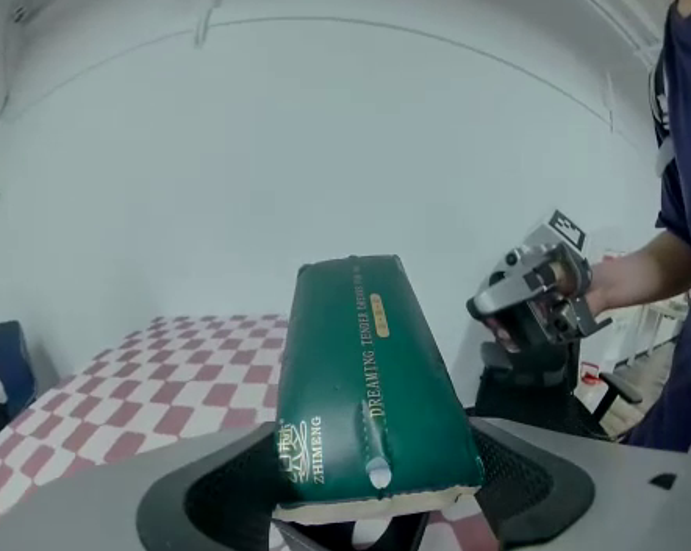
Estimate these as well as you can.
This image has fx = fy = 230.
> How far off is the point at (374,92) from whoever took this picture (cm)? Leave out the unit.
87.6
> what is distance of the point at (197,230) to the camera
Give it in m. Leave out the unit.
0.907
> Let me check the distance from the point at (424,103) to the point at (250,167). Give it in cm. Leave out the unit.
77.5
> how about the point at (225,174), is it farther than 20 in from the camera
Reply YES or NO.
YES
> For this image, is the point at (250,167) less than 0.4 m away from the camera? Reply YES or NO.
NO
